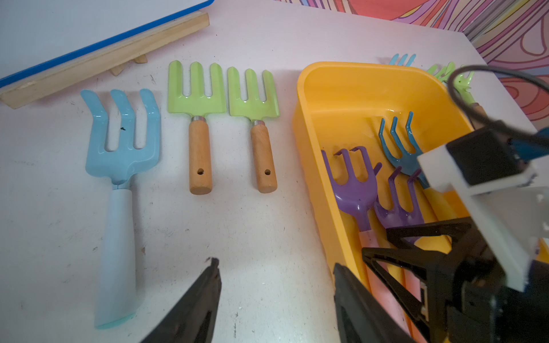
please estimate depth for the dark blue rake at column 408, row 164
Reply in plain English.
The distance from the camera to the dark blue rake at column 408, row 164 is 290 mm.
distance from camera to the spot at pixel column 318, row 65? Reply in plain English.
Looking through the camera, the spot at pixel column 318, row 65 is about 232 mm away.
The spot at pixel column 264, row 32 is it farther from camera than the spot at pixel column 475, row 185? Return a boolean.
true
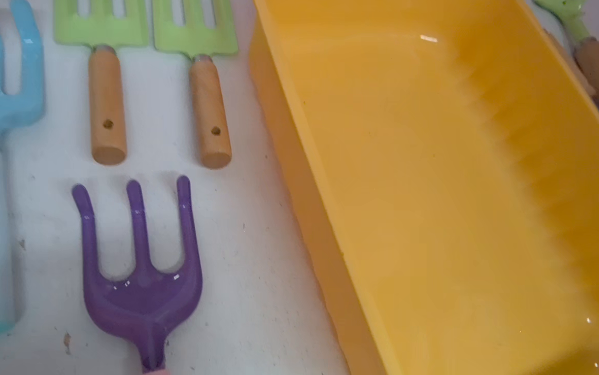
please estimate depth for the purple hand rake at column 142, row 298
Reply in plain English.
The distance from the camera to the purple hand rake at column 142, row 298 is 184 mm.
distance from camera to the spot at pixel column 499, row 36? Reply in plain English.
Looking through the camera, the spot at pixel column 499, row 36 is about 367 mm away.
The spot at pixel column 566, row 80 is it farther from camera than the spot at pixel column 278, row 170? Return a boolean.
true
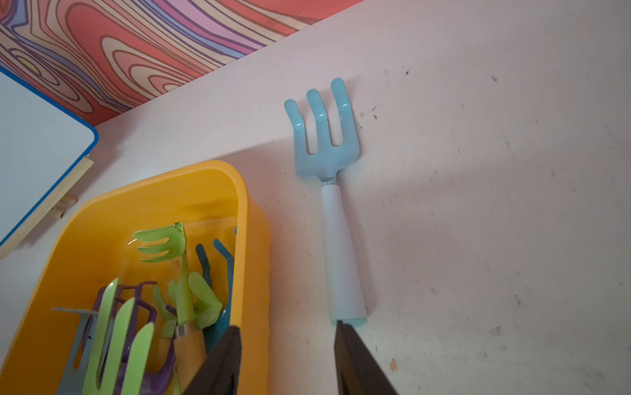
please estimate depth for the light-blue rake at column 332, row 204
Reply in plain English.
The distance from the camera to the light-blue rake at column 332, row 204 is 214 mm.
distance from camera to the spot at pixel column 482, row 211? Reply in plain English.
Looking through the camera, the spot at pixel column 482, row 211 is about 192 mm away.
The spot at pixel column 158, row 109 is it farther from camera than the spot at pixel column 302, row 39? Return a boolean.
true
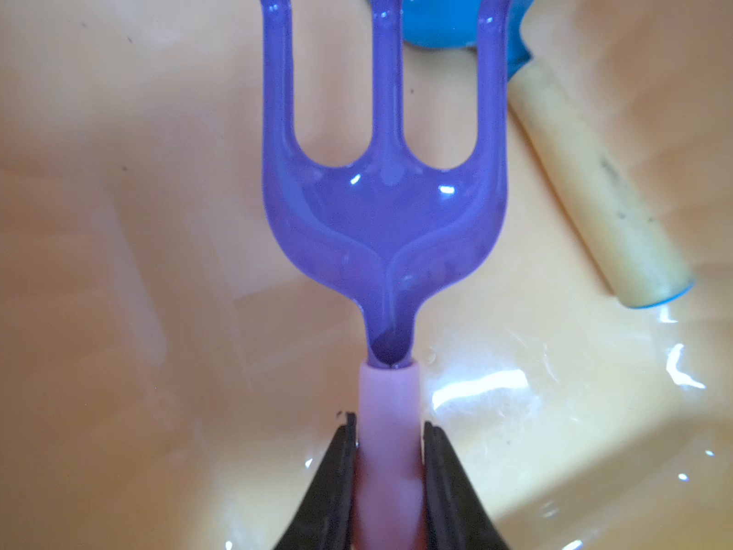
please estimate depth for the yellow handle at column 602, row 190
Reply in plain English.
The distance from the camera to the yellow handle at column 602, row 190 is 111 mm.
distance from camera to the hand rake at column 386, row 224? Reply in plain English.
Looking through the camera, the hand rake at column 386, row 224 is about 91 mm away.
